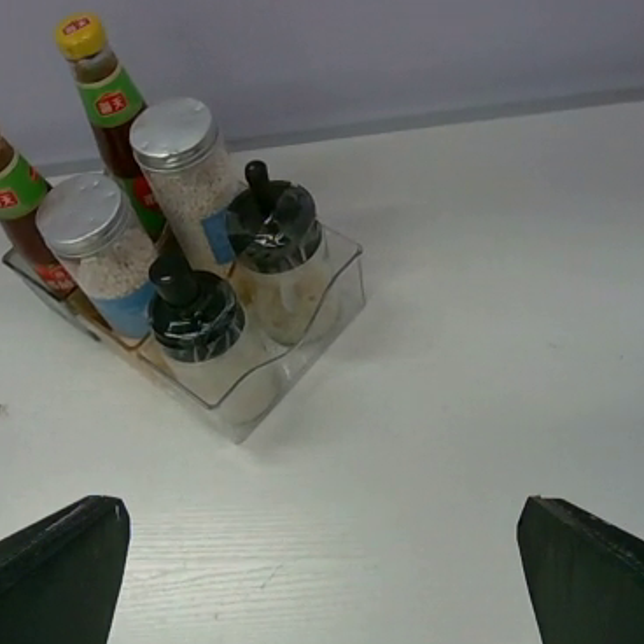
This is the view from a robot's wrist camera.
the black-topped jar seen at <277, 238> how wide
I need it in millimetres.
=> Around 59 mm
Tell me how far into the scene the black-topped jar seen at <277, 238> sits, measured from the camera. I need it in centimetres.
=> Around 43.8 cm
